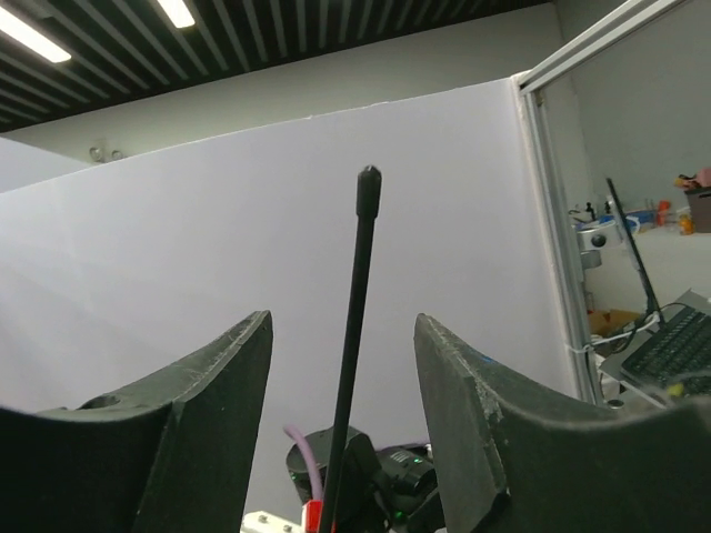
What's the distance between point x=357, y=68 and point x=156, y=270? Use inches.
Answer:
153.6 inches
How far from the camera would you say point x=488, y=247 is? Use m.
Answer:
0.787 metres
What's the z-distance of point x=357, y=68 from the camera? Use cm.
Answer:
410.4 centimetres
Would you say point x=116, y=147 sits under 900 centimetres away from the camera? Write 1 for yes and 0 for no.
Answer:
1
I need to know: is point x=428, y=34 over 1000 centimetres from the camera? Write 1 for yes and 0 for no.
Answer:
0
